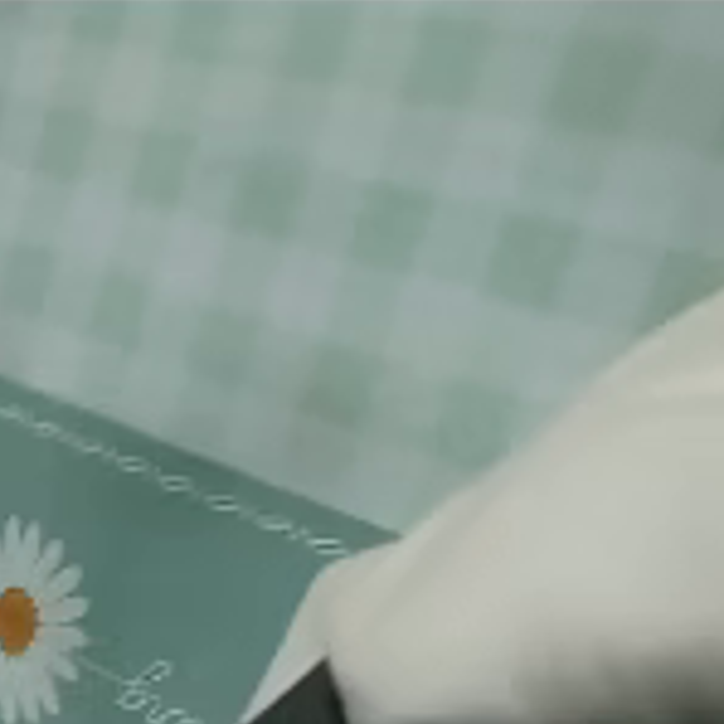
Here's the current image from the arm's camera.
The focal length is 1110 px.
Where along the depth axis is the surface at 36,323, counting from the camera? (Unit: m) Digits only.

0.636

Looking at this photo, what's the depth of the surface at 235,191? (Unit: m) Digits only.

0.575

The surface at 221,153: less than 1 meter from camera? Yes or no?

yes

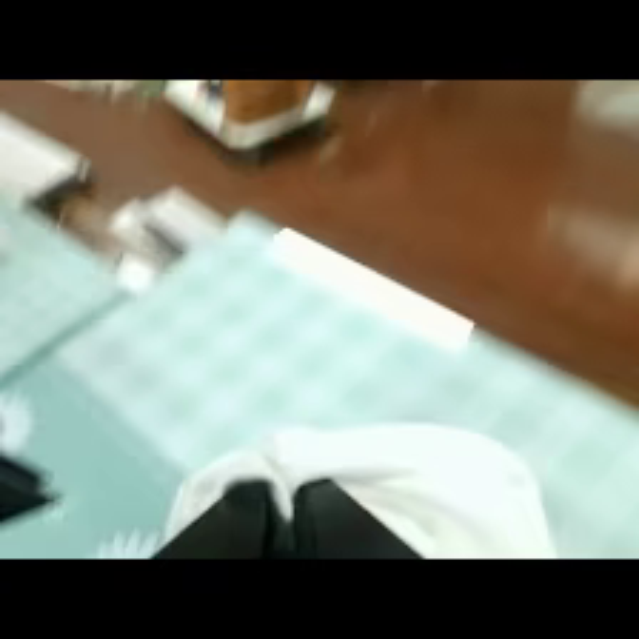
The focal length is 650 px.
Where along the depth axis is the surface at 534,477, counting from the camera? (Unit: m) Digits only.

0.607

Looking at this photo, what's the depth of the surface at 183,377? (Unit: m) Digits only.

0.769

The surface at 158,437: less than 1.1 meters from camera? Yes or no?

yes

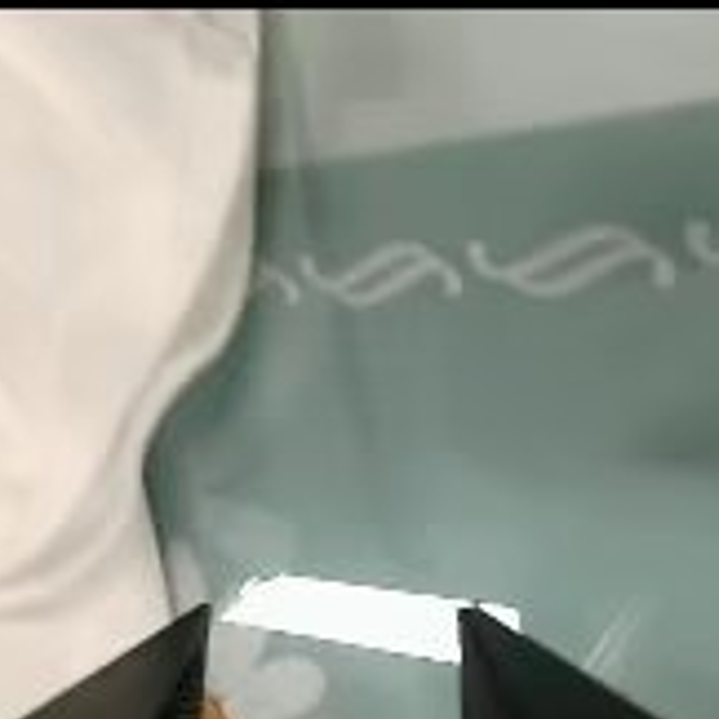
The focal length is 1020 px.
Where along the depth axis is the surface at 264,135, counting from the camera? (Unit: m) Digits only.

0.176

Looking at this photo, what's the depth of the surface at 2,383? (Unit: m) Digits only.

0.242

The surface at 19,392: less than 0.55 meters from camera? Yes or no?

yes

